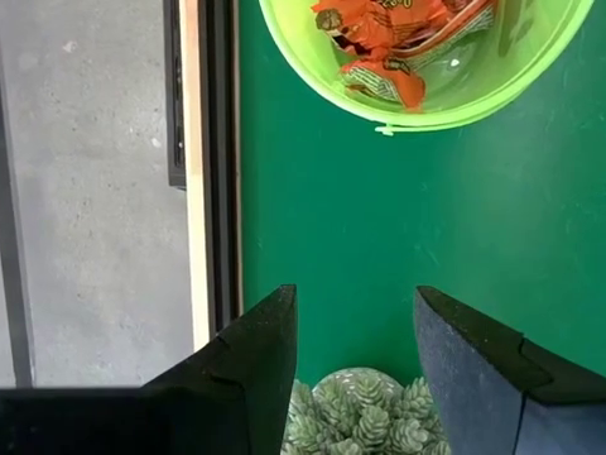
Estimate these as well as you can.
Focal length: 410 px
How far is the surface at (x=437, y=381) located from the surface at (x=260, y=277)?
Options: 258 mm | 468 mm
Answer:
258 mm
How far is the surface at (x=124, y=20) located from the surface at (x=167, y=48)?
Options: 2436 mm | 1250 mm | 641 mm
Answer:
641 mm
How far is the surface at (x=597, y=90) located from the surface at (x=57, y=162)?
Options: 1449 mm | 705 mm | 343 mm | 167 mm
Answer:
1449 mm
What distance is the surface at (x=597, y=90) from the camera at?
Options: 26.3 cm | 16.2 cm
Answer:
26.3 cm
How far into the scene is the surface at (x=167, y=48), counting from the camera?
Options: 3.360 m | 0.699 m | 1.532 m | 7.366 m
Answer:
0.699 m
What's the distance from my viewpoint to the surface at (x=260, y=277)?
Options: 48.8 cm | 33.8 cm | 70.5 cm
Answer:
33.8 cm
